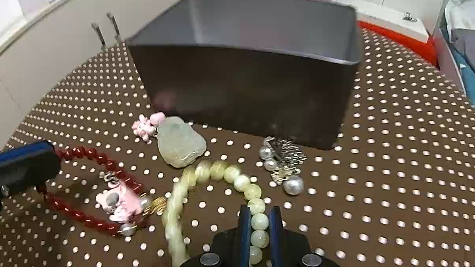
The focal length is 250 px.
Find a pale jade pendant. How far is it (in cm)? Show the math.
Location: (180, 143)
Opposite edges: (162, 157), (192, 127)
Span in pixels = √((192 − 162)² + (157 − 127)²) = 42 px
Real span ≈ 2.9 cm
Distance = focal length × real span ÷ span in pixels = 250 × 2.9 ÷ 42 = 17.3 cm
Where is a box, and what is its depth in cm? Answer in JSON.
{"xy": [250, 68], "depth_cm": 12.4}
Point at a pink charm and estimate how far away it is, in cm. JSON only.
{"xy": [120, 201], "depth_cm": 13.6}
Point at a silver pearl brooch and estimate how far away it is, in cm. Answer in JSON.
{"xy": [285, 160], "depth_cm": 15.3}
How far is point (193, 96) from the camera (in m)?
0.155
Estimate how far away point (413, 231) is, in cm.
12.2
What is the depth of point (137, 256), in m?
0.120
